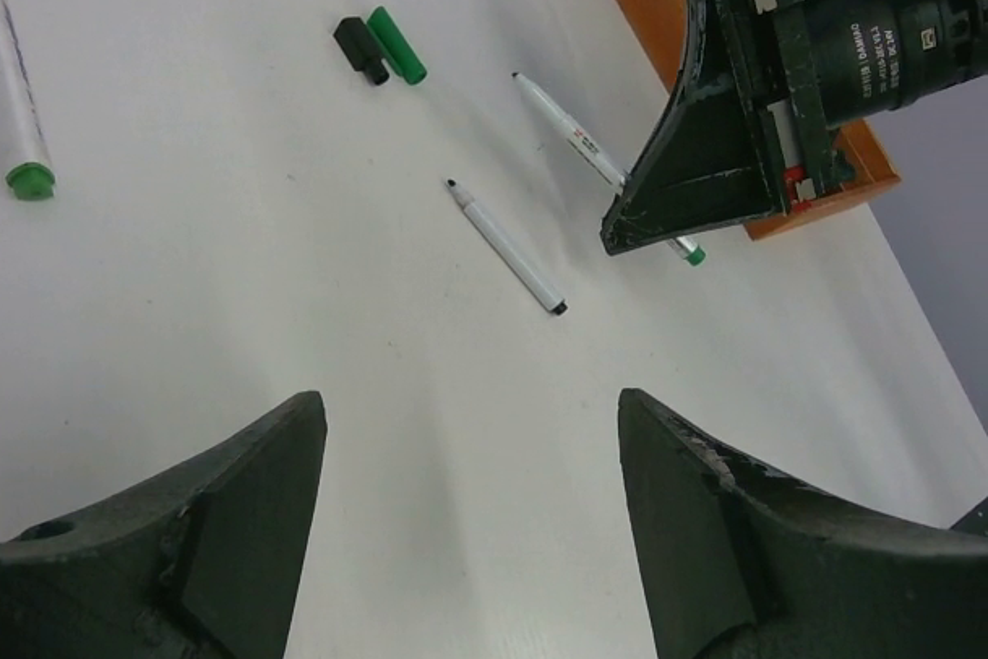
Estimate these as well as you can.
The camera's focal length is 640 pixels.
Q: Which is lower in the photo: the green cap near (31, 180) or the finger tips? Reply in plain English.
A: In the photo, the finger tips appear lower than the green cap near (31, 180).
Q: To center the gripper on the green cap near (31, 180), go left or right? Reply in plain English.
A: Relative to my fingers, the green cap near (31, 180) is on my left.
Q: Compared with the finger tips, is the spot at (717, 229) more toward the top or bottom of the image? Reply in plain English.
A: The spot at (717, 229) is nearer the top of the image than the finger tips.
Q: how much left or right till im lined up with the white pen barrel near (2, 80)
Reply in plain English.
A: The side offset from the fingertips to the white pen barrel near (2, 80) works out to 151 millimeters left.
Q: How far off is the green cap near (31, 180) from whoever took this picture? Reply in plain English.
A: The distance from the camera to the green cap near (31, 180) is 195 millimeters.
